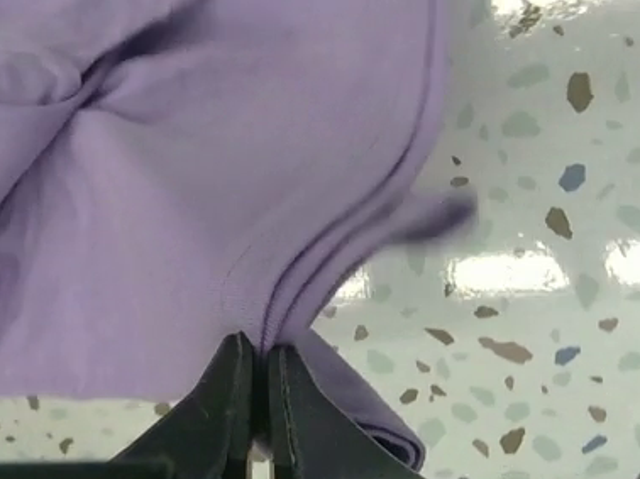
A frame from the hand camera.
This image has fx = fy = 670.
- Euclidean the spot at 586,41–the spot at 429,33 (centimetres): 8.4
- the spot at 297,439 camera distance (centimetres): 8.6
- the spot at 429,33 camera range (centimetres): 34.9
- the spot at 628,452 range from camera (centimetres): 39.9
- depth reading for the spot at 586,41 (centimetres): 36.1
